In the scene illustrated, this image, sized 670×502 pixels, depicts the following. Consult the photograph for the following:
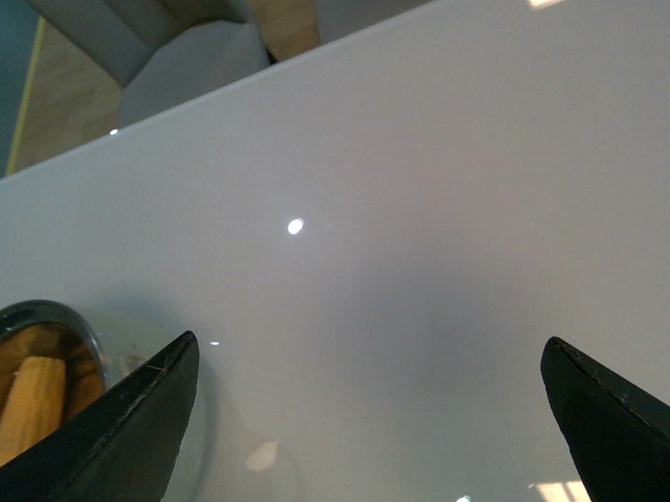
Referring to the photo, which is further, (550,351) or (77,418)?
(550,351)

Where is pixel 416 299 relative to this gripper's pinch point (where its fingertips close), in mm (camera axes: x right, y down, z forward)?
(72, 21, 312)

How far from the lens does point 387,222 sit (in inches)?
17.98

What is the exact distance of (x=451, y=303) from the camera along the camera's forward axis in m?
0.399

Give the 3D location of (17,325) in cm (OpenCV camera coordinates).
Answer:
(-28.7, 6.3, 37.2)

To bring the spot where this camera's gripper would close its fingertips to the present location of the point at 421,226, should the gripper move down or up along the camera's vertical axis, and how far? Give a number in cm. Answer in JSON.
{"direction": "up", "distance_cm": 5.4}

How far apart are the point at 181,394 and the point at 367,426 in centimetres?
31.6

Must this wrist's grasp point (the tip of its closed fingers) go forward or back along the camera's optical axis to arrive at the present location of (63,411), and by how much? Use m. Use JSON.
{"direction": "forward", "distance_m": 0.262}

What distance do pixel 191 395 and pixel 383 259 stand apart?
1.167 feet

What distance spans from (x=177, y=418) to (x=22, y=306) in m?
0.368

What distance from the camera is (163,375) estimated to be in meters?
0.083

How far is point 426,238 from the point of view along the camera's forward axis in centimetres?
43.5

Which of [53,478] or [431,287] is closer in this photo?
[53,478]

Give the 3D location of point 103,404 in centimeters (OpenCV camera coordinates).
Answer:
(-4.2, 2.7, 7.4)

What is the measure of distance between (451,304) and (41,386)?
373 millimetres

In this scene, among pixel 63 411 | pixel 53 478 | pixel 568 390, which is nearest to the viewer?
pixel 53 478

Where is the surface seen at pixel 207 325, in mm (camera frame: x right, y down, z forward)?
(-144, 79, 472)

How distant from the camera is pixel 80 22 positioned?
1.080m

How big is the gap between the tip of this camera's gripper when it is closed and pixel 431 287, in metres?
0.325

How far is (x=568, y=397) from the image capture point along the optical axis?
3.50 inches

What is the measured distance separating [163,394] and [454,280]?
35.8cm

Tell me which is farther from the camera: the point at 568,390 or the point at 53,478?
the point at 568,390

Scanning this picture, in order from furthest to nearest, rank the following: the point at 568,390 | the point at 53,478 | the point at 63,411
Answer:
the point at 63,411
the point at 568,390
the point at 53,478

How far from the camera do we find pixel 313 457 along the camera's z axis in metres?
0.377

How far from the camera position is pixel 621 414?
74 mm

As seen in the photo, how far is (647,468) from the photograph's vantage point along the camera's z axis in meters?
0.070

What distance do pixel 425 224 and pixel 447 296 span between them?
0.083 metres
